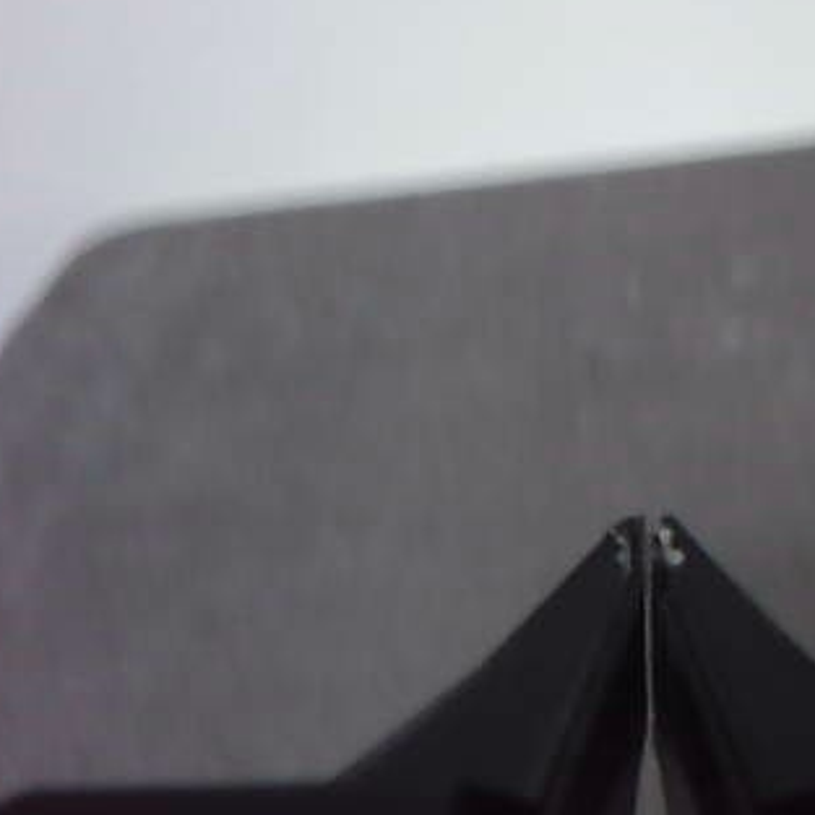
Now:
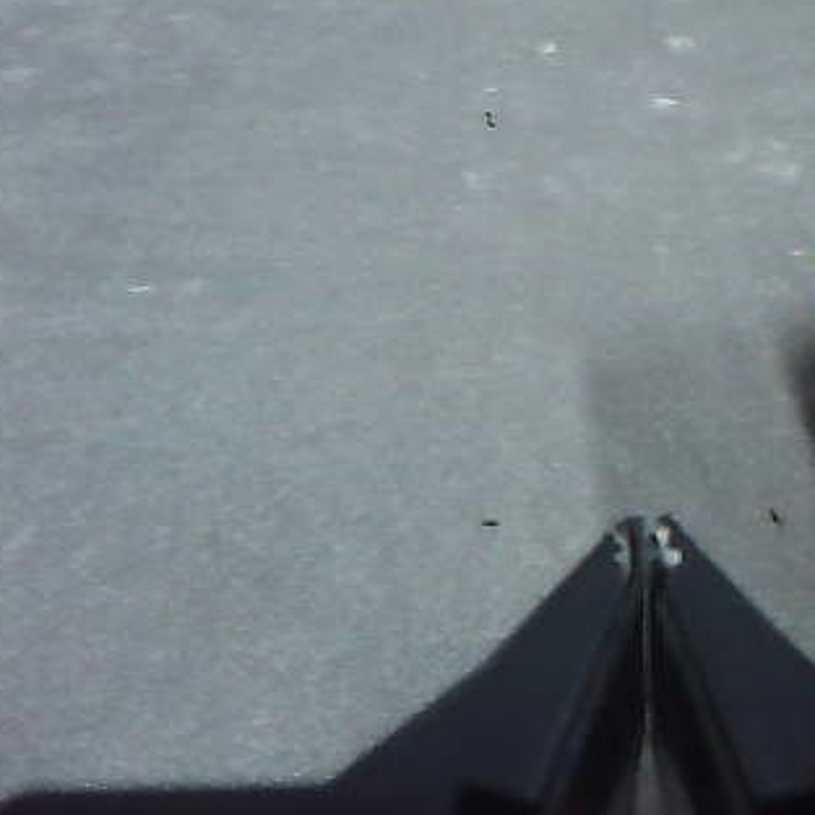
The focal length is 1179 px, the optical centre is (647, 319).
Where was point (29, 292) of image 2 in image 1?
[252, 556]
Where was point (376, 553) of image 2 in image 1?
hidden
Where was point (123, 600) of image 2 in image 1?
out of view
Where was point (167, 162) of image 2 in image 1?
[339, 427]
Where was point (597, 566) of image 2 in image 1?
on the gripper
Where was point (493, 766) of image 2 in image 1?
on the gripper
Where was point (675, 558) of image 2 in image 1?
on the gripper
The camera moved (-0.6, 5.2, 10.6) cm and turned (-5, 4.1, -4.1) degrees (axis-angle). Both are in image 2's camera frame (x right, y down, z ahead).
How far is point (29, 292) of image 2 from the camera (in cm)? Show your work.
In image 1: (252, 556)
Lens distortion: small
Without the rotation = (252, 556) rotated by (5, -4.1, 4.1) degrees = (149, 423)
Shift in y = 423 − 292 = 131 px
Pixels from centre = 423 − 319 = 104 px
Depth = (focal length × move down − pixels from centre × move ahead) / shift = (1179 × 5.2 − 104 × 10.6) / 131 = (6130.8 − 1102.4) / 131 = 5028.4 / 131 = 38.4 cm
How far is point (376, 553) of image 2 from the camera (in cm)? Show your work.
In image 1: hidden, so can't triangulate
Estimated depth ≈ 29.5 cm
